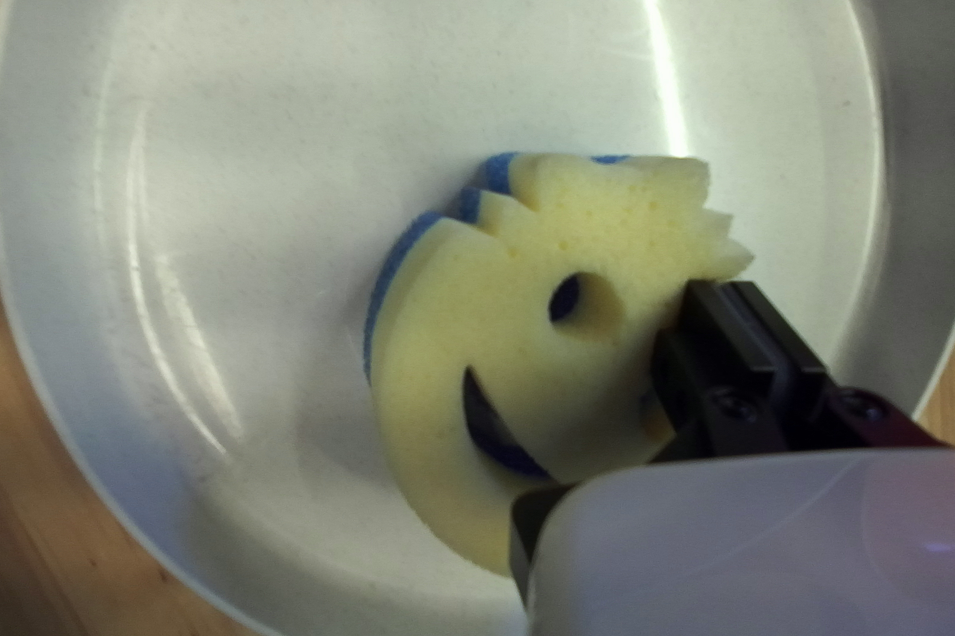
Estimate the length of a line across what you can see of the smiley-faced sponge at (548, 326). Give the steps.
Real size ≈ 9.4 cm
Edge pixels: (390, 463), (708, 190)
Size in the image = sqrt((708 - 390)^2 + (463 - 190)^2) = 419 px
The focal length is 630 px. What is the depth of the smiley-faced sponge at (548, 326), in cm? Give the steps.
Distance from the camera = focal length * real size / size in the image = 630 * 9.4 / 419 = 14.1 cm
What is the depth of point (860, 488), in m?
0.075
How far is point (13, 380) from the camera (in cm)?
15.6
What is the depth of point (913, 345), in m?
0.197
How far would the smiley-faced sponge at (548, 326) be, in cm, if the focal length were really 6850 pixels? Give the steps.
Distance from the camera = focal length * real size / size in the image = 6850 * 9.4 / 419 = 153.7 cm
